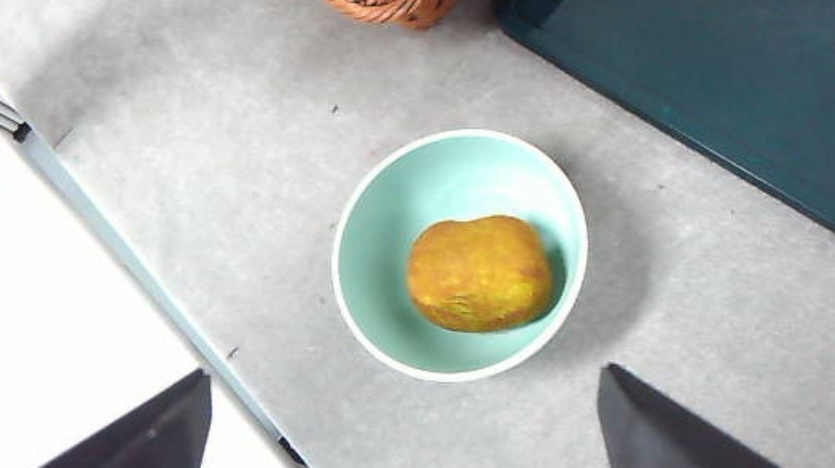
<question>Relative to the gripper's fingertips, which is closer, the bowl at [360, 236] or the dark flat tray at [727, 13]?</question>
<answer>bowl</answer>
<question>Compared to the golden oval fruit, is the dark flat tray at [727, 13] more to the left or to the right in this photo?</question>
<answer>right</answer>
<question>To bring the golden oval fruit over to the dark flat tray at [727, 13], does the robot need to move it down or up in the image?</question>
<answer>up</answer>
